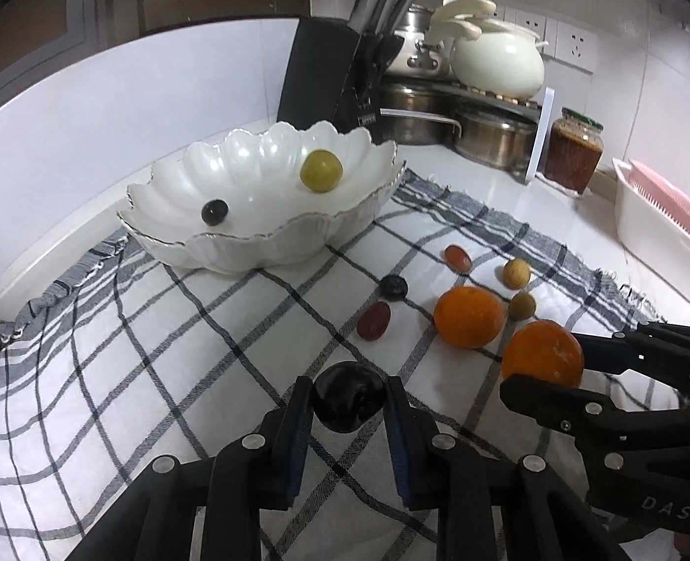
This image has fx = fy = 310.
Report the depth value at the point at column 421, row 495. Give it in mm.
59 millimetres
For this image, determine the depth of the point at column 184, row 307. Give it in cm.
22.5 centimetres
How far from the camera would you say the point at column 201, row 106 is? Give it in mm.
357 millimetres
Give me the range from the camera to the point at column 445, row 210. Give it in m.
0.327 metres
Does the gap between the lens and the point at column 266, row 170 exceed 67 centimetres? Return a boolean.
False
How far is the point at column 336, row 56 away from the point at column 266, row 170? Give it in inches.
7.0 inches
